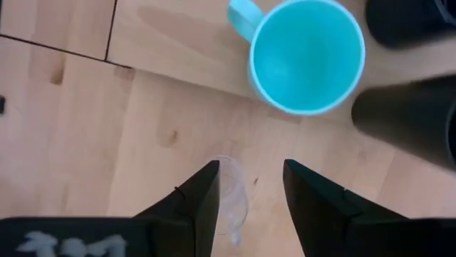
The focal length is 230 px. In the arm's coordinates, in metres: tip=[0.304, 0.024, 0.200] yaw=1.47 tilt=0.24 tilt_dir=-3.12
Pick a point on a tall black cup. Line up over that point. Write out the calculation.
Tall black cup: at (402, 113)
Where the gripper would land: (241, 124)
Gap right in the image ≈ 0.123 m
Gap up in the image ≈ 0.022 m
Image right, in the arm's axes = (cos(yaw), sin(yaw)) = (cos(1.47), sin(1.47)) = (0.101, 0.995)
Image up, in the arm's axes = (-sin(yaw), cos(yaw)) = (-0.995, 0.101)
Move = gap right * image right + gap up * image up = 0.123 * (0.101, 0.995) + 0.022 * (-0.995, 0.101) = (-0.009, 0.125) m
New position = tip + move = (0.304, 0.024) + (-0.009, 0.125) = (0.295, 0.149) m
Length of the move = sqrt((-0.009)^2 + 0.125^2) = 0.125 m
Lined up to begin with (within 0.02 m)? 0.125 >= 0.02, so no
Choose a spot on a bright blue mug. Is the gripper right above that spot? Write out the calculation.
Bright blue mug: at (308, 54)
Where the gripper would land: (241, 124)
Gap right in the image ≈ 0.063 m
Gap up in the image ≈ 0.077 m
Image right, in the arm's axes = (cos(yaw), sin(yaw)) = (cos(1.47), sin(1.47)) = (0.101, 0.995)
Image up, in the arm's axes = (-sin(yaw), cos(yaw)) = (-0.995, 0.101)
Move = gap right * image right + gap up * image up = 0.063 * (0.101, 0.995) + 0.077 * (-0.995, 0.101) = (-0.070, 0.070) m
New position = tip + move = (0.304, 0.024) + (-0.070, 0.070) = (0.234, 0.094) m
Length of the move = sqrt((-0.070)^2 + 0.070^2) = 0.099 m
Lined up (within 0.02 m)? 0.099 >= 0.02, so no
